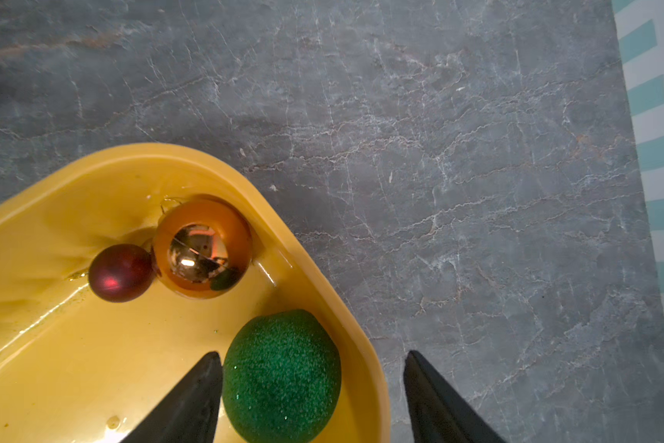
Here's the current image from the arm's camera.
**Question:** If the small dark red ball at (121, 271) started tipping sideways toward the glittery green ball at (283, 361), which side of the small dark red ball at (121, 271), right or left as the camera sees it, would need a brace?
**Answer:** right

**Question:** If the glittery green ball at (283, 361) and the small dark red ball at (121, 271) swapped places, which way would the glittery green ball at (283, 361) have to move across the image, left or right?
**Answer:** left

